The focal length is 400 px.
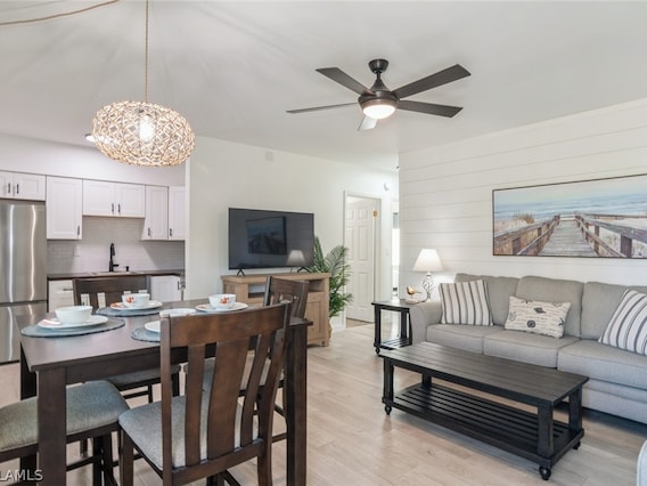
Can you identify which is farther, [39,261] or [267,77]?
[39,261]

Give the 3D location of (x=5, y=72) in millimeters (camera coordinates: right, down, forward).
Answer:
(-2269, -1214, 2895)

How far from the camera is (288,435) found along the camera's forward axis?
2.00m

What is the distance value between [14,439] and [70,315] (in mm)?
534

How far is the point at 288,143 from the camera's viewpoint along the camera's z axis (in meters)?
4.86

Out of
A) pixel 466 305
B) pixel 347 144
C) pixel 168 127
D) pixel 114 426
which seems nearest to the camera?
pixel 114 426

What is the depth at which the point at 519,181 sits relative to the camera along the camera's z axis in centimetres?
425

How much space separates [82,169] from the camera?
5089 millimetres

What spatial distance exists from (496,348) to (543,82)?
2.17 meters

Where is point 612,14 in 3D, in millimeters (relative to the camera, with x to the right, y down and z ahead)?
(1564, -1237, 2170)

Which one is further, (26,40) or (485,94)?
(485,94)

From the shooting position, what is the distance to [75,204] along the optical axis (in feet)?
16.5

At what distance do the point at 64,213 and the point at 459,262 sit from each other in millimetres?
4811

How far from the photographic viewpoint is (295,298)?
241 cm

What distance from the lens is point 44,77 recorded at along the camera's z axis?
9.74 feet

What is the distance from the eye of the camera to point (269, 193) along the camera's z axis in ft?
17.0

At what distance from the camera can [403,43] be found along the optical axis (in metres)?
2.48

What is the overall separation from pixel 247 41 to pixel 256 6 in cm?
38

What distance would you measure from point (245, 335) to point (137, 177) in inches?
190

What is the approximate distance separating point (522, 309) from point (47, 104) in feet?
15.2

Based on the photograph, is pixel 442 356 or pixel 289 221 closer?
pixel 442 356

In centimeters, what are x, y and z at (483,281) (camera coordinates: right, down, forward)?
(169, 40, 424)

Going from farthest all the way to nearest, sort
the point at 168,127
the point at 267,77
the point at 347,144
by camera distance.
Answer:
the point at 347,144, the point at 267,77, the point at 168,127
